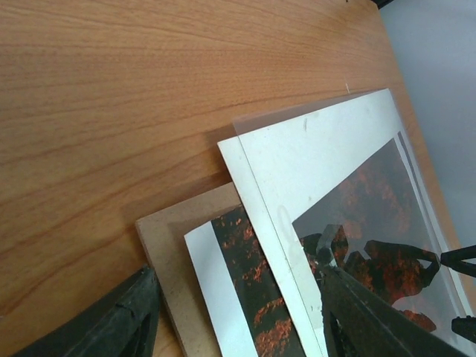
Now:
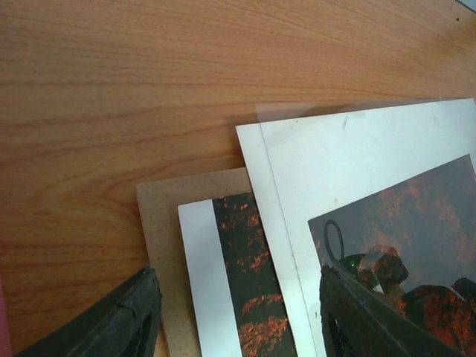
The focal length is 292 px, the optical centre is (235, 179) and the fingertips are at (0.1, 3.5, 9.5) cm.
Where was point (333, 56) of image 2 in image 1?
[237, 63]
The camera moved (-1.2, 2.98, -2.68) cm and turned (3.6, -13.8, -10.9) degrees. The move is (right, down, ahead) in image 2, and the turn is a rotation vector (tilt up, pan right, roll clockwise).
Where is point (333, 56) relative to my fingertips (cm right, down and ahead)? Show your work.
In image 1: (237, 63)
Lens distortion: small
Without the rotation = (237, 63) rotated by (-3.6, 13.8, 10.9) degrees = (329, 89)
Shift in y = 89 - 56 = 33 px
Pixels from centre = 89 - 179 = -90 px
Depth = (focal length × move down - pixels from centre × move ahead) / shift = (292 × 2.98 - (-90) × (-2.68)) / 33 = (870.16 - 241.2) / 33 = 628.96 / 33 = 19.1 cm
Right of the camera = (x - centre x) × depth / focal length = (333 - 235) × 19.1 / 292 = 6.4 cm
Down from the camera = (y - centre y) × depth / focal length = (56 - 179) × 19.1 / 292 = -8.0 cm
Offset = (right, down, depth) - fingertips = (6.4, -8.0, 19.1) - (0.1, 3.5, 9.5) = (6.3, -11.5, 9.6) cm
Is that point where the fingertips would close? no
